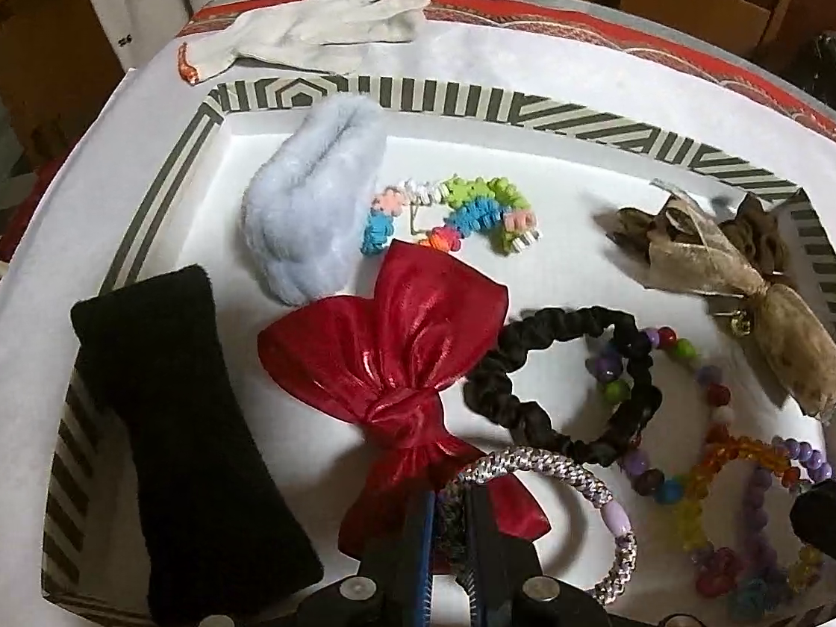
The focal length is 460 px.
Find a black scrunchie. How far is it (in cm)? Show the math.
Pixel: (490, 397)
Opposite edges: (500, 331), (648, 422)
Span in the image = √((648 − 500)² + (422 − 331)²) = 174 px
True span ≈ 6.1 cm
Depth = focal length × true span / span in the image = 460 × 6.1 / 174 = 16.1 cm
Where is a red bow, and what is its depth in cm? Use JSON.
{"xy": [375, 363], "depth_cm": 14.0}
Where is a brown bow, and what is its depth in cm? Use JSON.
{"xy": [681, 245], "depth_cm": 16.6}
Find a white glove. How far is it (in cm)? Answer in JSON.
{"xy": [325, 33], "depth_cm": 23.8}
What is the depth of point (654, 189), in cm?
21.6
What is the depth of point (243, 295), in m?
0.16
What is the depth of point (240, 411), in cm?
13.7
